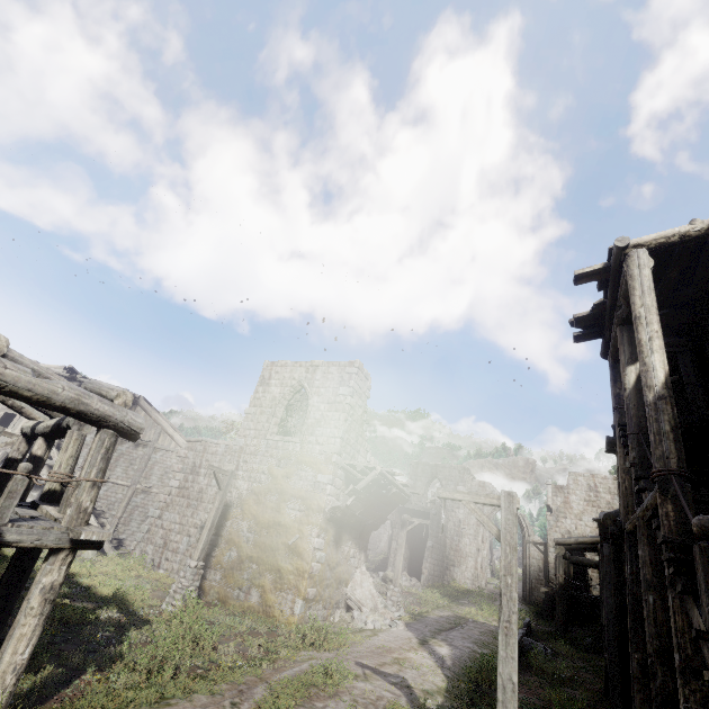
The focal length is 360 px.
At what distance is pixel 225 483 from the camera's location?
1545cm

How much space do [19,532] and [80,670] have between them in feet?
15.0

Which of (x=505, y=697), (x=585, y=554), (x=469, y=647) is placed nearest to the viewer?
(x=505, y=697)

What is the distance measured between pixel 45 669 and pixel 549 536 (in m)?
34.4

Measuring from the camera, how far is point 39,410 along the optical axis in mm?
10178

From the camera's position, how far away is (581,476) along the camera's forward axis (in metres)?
32.3

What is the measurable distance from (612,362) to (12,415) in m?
34.8

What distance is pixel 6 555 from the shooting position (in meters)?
16.1

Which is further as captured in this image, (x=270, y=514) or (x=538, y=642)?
(x=538, y=642)

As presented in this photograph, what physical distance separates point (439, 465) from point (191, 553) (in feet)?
86.9

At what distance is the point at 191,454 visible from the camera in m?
21.1

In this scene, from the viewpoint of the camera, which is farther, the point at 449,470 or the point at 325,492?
the point at 449,470

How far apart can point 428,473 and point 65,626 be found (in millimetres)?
32501

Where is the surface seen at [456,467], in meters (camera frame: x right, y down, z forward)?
(10.47, 11.73, 37.01)

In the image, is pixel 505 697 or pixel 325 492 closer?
pixel 505 697

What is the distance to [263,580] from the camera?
564 inches

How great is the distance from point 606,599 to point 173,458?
84.4 feet

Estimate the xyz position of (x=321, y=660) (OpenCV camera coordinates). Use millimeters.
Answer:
(-916, 8394, 9825)

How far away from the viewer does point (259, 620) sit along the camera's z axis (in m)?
12.9

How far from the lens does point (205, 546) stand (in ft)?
47.3

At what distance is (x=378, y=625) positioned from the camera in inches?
596

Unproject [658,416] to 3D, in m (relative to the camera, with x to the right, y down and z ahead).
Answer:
(5.23, 1.09, 6.17)

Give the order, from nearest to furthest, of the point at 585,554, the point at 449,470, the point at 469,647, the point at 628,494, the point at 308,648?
the point at 628,494 → the point at 308,648 → the point at 469,647 → the point at 585,554 → the point at 449,470
